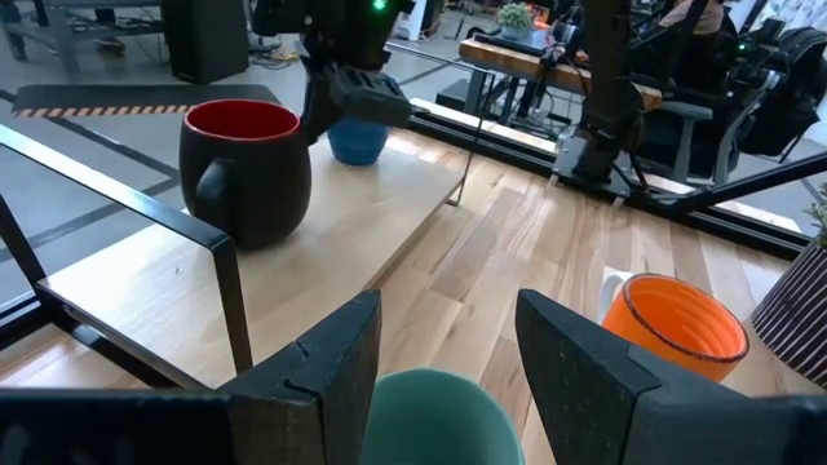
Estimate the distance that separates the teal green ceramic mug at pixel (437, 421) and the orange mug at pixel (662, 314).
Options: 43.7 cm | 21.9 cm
21.9 cm
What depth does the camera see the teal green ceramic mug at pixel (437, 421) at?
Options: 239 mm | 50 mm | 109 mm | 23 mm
239 mm
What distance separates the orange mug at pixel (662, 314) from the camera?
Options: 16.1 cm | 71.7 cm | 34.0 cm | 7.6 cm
34.0 cm
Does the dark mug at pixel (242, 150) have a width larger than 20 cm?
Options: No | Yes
No
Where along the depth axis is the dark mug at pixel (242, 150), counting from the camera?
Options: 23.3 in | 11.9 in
11.9 in
